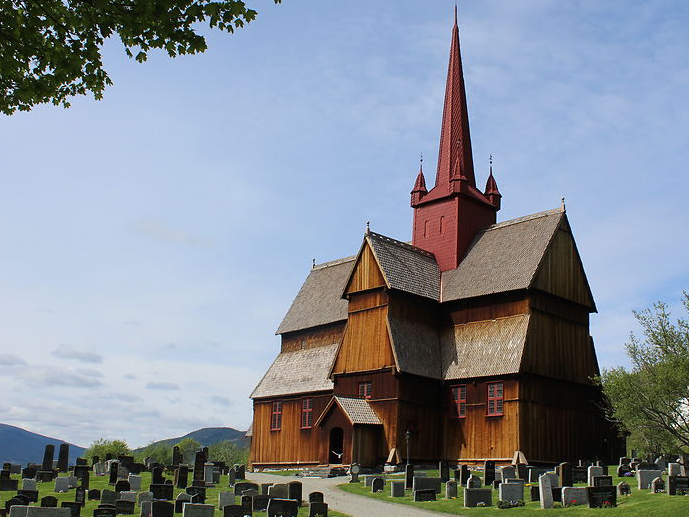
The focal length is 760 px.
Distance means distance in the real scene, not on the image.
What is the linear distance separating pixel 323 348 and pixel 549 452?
15.8m

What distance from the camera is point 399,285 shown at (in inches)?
1575

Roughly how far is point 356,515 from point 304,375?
22508 millimetres

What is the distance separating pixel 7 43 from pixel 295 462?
1411 inches

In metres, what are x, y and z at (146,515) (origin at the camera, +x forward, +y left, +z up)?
(24.37, 6.15, -8.01)

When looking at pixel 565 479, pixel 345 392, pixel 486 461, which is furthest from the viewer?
pixel 345 392

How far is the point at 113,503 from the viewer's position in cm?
2621

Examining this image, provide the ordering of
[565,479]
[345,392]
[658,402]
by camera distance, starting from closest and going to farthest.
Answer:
[658,402] → [565,479] → [345,392]

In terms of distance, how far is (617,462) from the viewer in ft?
134

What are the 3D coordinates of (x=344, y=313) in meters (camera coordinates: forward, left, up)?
(46.48, -0.03, -3.33)

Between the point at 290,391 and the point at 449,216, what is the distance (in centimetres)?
1406

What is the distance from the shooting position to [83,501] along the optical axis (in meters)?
27.2

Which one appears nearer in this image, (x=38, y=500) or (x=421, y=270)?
(x=38, y=500)

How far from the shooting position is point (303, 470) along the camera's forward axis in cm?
4100

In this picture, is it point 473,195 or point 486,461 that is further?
point 473,195

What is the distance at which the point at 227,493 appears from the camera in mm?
25532

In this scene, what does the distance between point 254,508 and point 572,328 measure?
72.4 ft

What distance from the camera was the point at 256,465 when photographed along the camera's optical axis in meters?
45.8

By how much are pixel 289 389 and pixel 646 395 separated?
93.5 ft

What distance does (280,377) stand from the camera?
4789 cm

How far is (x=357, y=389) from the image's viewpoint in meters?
40.1

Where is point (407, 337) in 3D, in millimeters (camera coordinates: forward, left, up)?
(39520, -3282, -4088)

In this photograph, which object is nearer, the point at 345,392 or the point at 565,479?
the point at 565,479
